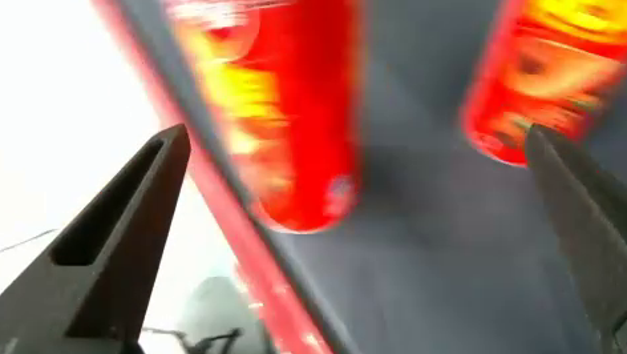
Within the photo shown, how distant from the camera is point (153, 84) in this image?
0.326 meters

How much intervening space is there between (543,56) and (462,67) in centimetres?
12.2

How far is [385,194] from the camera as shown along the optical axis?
26.0cm

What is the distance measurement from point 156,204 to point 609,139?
0.277 meters

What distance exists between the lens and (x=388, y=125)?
0.290 meters

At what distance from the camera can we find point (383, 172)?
269 mm

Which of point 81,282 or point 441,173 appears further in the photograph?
point 441,173

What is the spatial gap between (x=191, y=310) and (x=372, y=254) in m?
0.991

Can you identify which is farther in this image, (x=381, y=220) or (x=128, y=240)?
(x=381, y=220)

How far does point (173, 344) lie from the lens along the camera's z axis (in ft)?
3.004

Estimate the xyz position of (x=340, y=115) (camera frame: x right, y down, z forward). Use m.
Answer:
(0.011, -0.025, 0.174)

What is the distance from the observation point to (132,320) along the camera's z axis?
0.089 metres

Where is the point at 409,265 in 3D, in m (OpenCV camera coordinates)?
(0.052, 0.048, 0.237)

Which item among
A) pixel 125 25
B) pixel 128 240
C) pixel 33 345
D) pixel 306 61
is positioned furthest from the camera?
pixel 125 25

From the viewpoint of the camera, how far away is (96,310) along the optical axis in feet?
0.245

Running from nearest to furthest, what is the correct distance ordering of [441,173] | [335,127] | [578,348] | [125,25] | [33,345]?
[33,345]
[335,127]
[578,348]
[441,173]
[125,25]

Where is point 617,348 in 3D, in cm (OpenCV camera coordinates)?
(5.7, 3.2, 8.2)

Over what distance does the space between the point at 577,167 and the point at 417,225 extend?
0.507ft

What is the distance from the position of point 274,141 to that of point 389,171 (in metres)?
0.115

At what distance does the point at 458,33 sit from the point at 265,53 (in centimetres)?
24.5

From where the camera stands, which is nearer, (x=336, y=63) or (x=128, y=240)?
(x=128, y=240)

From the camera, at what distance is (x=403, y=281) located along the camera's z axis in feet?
0.764

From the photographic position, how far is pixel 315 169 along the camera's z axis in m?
0.197
